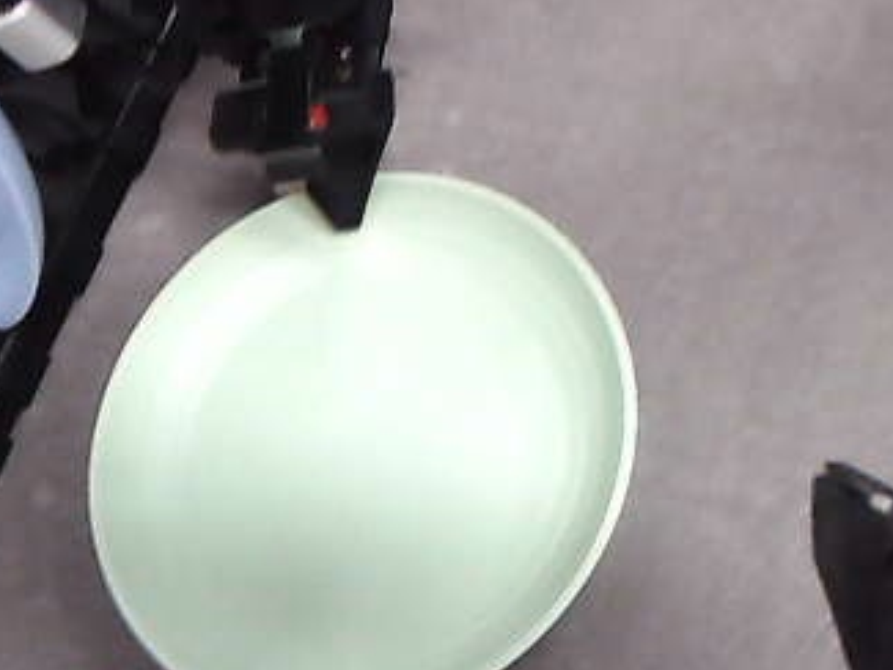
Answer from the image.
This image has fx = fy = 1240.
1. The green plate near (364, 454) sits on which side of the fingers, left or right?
Left.
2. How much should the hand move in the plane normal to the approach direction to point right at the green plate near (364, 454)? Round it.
Left: 1 centimeter, then down: 15 centimeters.
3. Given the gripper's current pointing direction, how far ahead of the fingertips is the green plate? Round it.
Approx. 28 centimeters.
